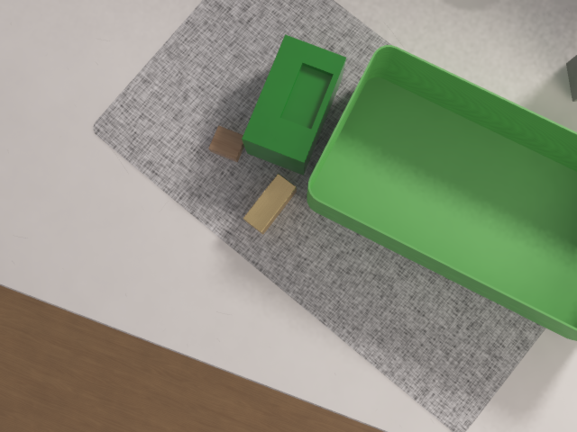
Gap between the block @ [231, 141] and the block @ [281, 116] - 7 mm
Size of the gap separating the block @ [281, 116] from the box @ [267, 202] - 15 mm
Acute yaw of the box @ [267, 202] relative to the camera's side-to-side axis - 53°
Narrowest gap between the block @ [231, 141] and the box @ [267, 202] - 55 mm
